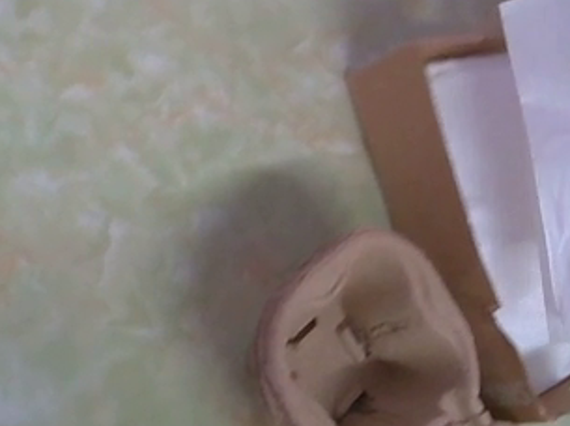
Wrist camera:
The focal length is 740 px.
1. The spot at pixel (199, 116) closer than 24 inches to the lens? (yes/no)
yes
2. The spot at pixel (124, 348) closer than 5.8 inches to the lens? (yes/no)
no
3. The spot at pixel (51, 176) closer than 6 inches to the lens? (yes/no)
no
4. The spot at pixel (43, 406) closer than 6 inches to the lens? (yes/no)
no
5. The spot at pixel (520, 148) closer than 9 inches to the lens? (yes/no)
no
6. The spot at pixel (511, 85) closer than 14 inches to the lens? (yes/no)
no
